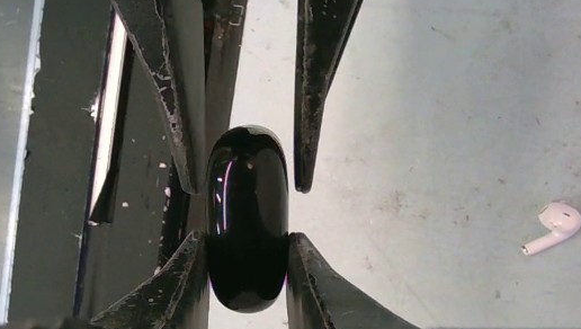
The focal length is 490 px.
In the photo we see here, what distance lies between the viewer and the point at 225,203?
12.9 cm

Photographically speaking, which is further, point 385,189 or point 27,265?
point 27,265

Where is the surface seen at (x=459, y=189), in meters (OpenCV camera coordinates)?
(0.091, 0.014, 0.271)

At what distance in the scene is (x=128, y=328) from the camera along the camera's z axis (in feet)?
0.247

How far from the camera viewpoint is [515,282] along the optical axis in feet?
0.864

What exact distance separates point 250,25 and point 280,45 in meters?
0.024

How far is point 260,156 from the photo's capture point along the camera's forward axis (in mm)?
131

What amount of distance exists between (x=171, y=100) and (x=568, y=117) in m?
0.215

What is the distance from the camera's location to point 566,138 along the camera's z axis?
260 mm

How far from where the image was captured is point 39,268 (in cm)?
33.2

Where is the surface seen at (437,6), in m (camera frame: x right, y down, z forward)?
(0.080, -0.087, 0.277)

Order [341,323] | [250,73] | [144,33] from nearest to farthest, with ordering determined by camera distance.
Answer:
[341,323], [144,33], [250,73]

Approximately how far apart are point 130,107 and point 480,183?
0.221 m

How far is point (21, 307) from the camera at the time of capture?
0.335 metres

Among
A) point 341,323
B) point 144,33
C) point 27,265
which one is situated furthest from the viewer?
point 27,265

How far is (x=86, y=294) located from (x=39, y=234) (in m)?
0.056

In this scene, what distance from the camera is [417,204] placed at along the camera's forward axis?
0.908 ft

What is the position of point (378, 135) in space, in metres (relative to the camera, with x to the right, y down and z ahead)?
(0.050, -0.016, 0.283)

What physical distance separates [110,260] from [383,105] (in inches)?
8.06

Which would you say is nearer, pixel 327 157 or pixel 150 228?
pixel 327 157

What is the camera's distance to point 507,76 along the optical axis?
267mm

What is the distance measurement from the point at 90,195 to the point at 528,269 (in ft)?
0.892

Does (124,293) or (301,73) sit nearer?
(301,73)
